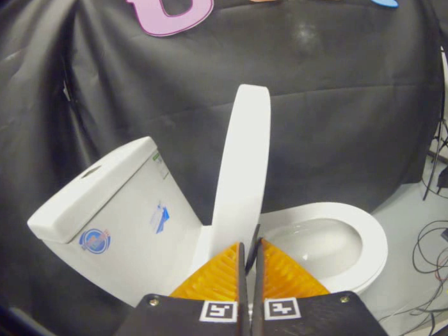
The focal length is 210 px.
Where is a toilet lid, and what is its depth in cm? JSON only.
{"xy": [242, 175], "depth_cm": 13.4}
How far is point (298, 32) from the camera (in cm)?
55.3
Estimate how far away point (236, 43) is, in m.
0.579
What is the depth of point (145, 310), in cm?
5.7
